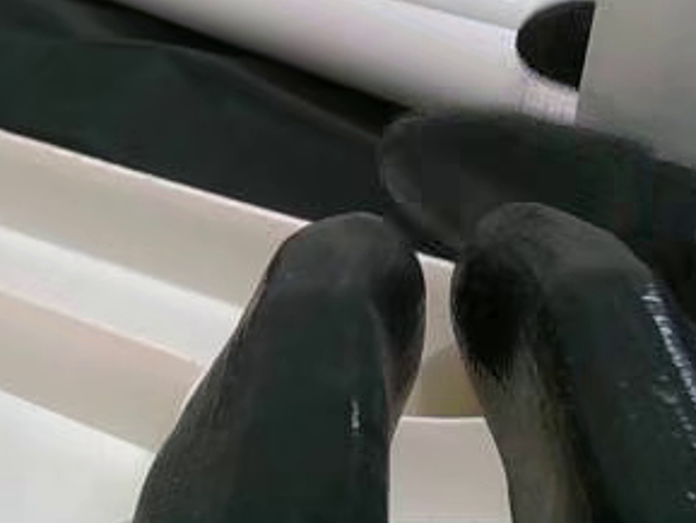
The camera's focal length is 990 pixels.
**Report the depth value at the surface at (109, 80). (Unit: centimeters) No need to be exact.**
Close to 35 centimeters.

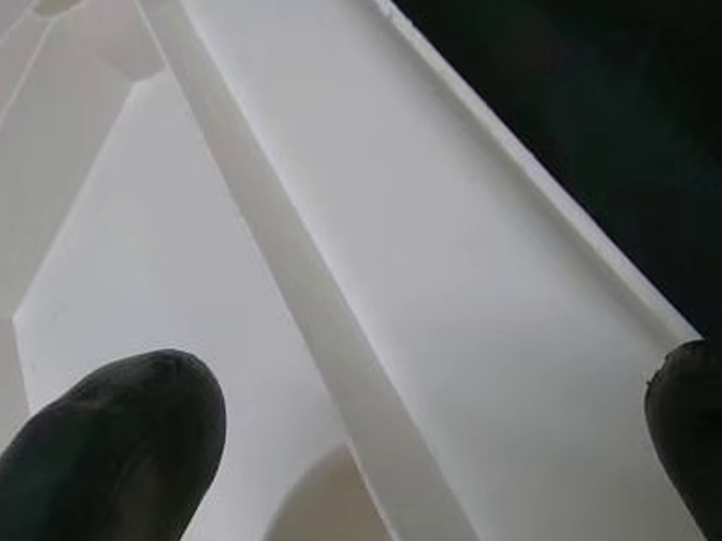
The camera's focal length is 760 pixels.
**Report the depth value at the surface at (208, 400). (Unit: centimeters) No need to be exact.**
Close to 9 centimeters.

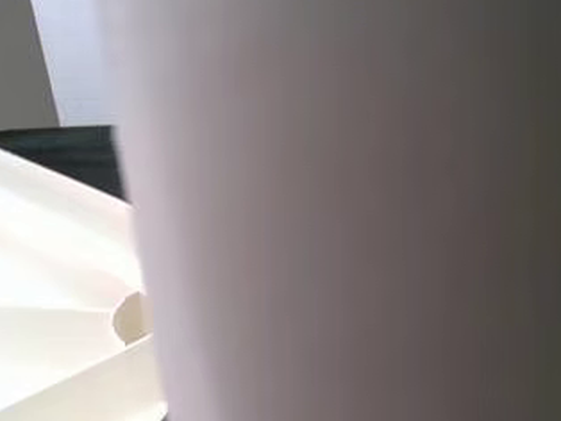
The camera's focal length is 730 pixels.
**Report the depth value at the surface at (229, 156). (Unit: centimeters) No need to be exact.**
Close to 5 centimeters.

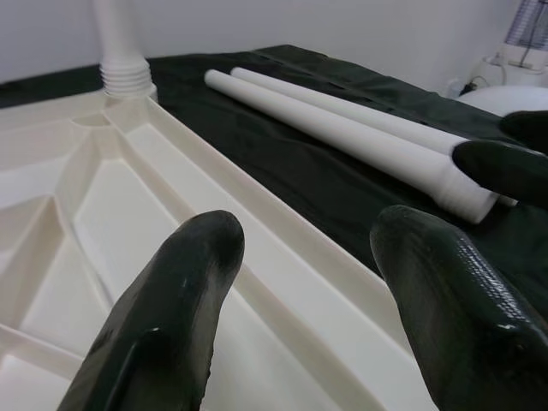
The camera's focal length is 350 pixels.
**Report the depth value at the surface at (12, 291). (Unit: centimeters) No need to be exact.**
Close to 19 centimeters.

